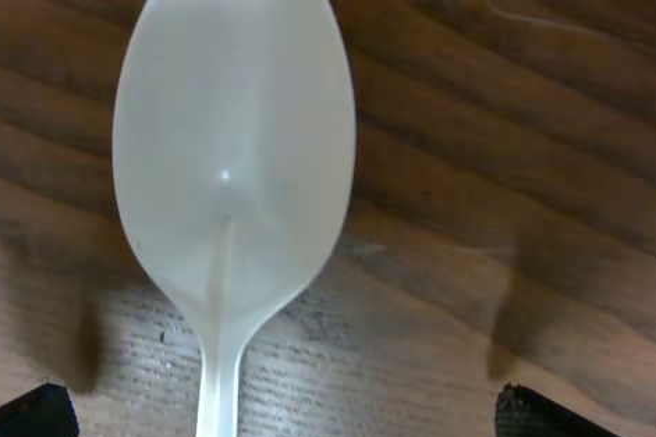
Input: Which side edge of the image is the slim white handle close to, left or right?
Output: left
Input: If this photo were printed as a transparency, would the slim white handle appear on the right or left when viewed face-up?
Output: left
